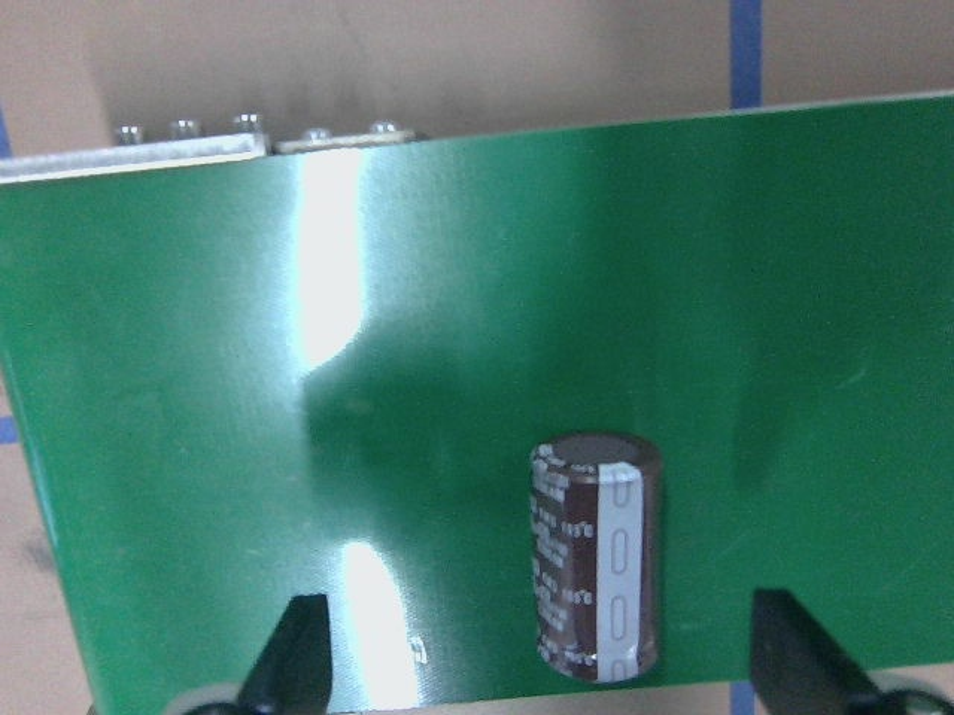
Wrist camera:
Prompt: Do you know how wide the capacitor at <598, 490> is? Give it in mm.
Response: roughly 31 mm

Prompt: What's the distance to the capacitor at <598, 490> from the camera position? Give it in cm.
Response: roughly 15.7 cm

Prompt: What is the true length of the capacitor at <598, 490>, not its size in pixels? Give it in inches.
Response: roughly 2.4 in

